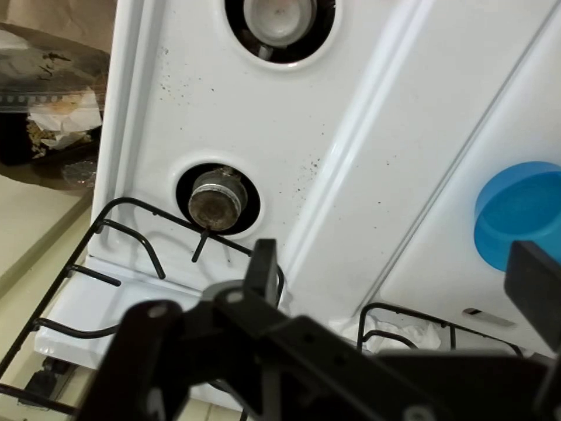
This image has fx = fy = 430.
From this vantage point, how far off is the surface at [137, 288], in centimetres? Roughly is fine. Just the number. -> 59
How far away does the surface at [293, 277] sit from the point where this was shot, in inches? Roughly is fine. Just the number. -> 22
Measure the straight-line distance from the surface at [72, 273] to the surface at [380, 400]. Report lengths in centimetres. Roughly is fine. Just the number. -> 59
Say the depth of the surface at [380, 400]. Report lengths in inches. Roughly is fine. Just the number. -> 3
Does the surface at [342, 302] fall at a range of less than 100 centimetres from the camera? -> Yes.
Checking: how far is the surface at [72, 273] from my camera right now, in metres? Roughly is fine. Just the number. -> 0.58
